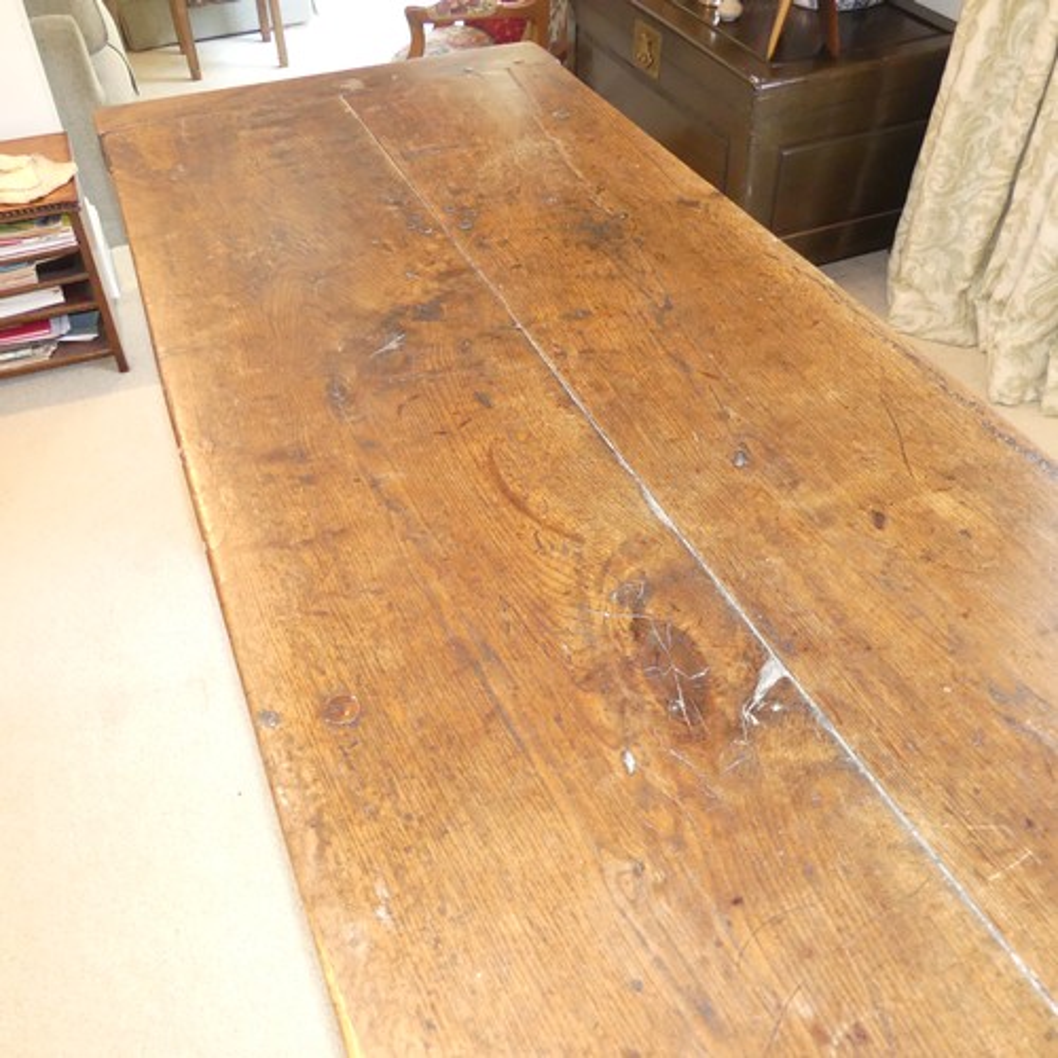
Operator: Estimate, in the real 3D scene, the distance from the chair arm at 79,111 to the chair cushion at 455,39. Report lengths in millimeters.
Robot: ~1095 mm
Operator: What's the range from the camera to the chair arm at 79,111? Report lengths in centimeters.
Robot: ~415.4 cm
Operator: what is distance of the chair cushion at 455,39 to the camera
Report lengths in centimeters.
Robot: ~458.8 cm
